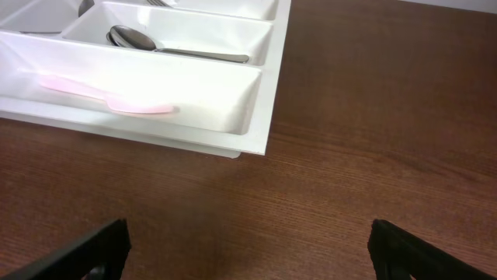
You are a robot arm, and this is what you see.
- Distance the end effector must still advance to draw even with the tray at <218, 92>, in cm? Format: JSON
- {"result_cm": 22.0}
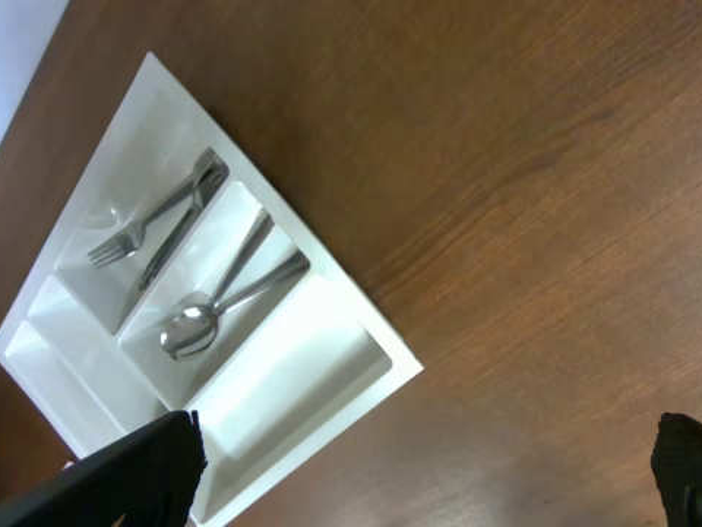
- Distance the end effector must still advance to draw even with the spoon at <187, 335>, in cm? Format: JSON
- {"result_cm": 32.5}
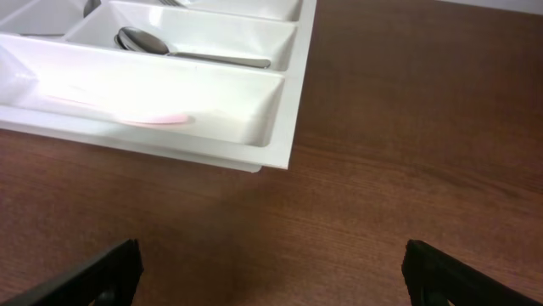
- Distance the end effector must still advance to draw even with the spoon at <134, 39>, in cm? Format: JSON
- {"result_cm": 28.4}
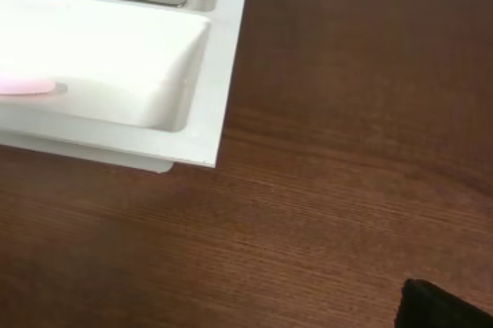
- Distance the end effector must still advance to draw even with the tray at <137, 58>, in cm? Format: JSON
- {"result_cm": 21.9}
